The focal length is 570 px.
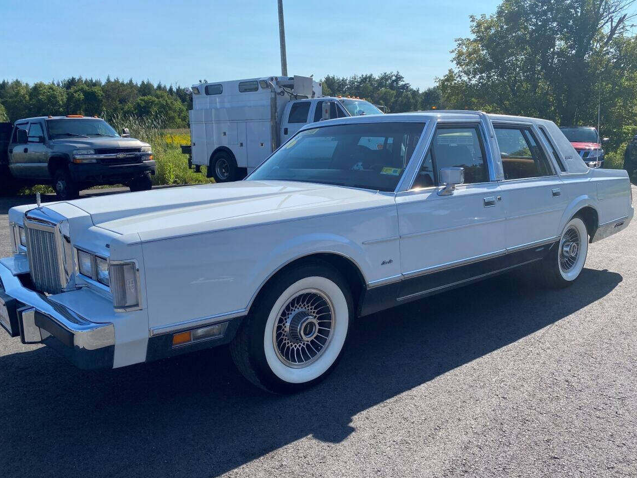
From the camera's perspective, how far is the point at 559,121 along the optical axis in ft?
86.3

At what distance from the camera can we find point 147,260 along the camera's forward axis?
9.16 ft

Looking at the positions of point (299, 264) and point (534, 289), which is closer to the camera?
point (299, 264)

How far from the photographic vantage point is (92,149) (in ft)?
40.7

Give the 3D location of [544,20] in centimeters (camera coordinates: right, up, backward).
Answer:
(1016, 984, -2553)

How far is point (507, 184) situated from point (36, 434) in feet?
12.8

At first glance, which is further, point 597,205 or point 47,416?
point 597,205

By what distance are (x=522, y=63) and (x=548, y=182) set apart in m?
23.8

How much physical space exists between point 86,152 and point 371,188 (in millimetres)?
9949

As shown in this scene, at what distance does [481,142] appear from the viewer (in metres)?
4.82

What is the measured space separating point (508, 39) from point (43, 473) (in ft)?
91.4

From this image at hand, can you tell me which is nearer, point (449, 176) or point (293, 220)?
point (293, 220)

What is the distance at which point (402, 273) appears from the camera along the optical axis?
3.92m

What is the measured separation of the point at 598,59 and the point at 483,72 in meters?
5.06

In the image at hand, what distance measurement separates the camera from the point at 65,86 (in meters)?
77.7

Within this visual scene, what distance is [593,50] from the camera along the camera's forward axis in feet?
82.5

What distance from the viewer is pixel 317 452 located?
287 cm

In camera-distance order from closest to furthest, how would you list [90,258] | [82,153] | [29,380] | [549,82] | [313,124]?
[90,258], [29,380], [313,124], [82,153], [549,82]

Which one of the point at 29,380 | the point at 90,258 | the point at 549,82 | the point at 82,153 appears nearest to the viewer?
the point at 90,258

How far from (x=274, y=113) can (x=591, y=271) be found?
9725mm

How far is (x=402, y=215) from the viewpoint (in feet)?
12.7

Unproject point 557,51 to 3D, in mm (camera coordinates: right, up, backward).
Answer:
(10771, 8444, -25592)

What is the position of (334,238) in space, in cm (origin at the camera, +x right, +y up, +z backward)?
(10, 0, -347)
